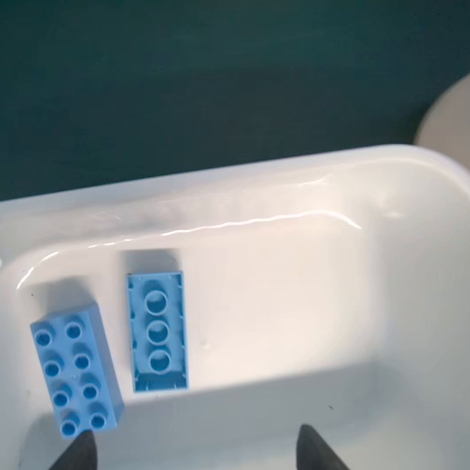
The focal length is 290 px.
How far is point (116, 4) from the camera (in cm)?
16.3
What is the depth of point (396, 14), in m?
0.167
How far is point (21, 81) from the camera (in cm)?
16.5
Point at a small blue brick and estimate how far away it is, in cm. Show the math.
Position in the image: (69, 339)
Edge pixels: (62, 313), (94, 431)
Apparent size = √((94 - 62)² + (431 - 313)²) = 122 px
True size ≈ 6.2 cm
Distance = focal length × true size / apparent size = 290 × 6.2 / 122 = 14.7 cm
